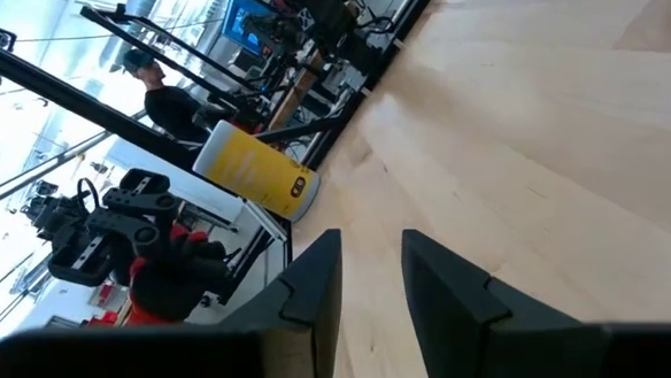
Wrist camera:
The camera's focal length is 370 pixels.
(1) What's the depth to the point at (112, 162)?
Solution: Looks like 5.088 m.
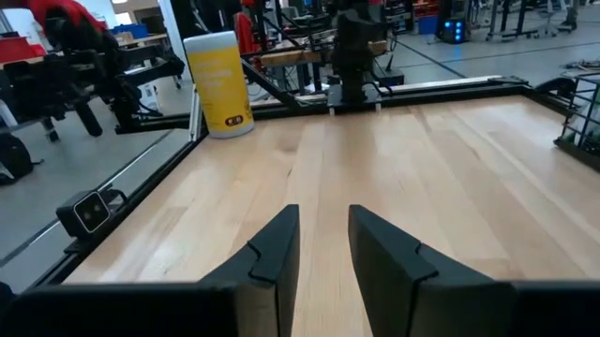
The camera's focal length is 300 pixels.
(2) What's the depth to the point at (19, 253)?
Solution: Looks like 1.836 m.
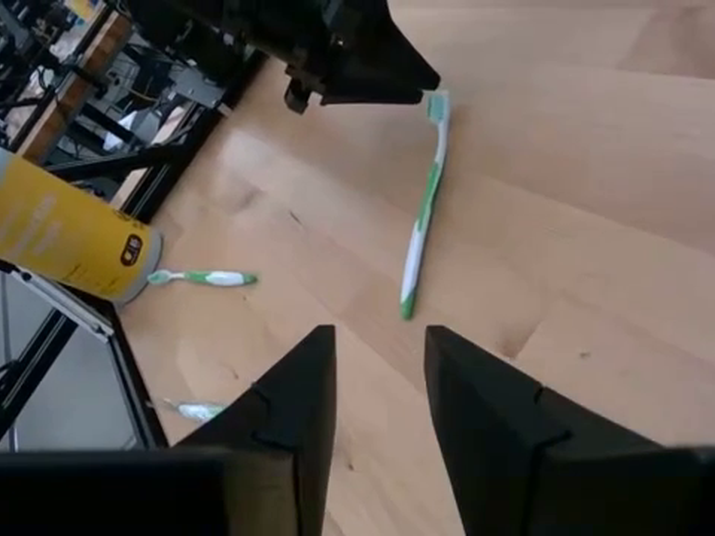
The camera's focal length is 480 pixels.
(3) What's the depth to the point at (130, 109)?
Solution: Looks like 3.304 m.
